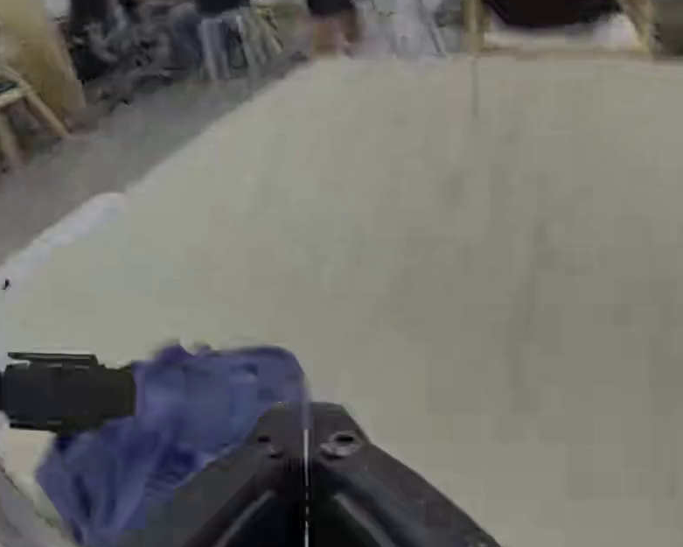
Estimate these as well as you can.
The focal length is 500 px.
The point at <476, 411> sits 40.3 centimeters from the camera.
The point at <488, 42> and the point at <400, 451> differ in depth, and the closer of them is the point at <400, 451>.
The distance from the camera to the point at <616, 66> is 88.8 centimeters.
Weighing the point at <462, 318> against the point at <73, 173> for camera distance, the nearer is the point at <462, 318>.
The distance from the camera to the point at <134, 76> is 343.0 centimeters.
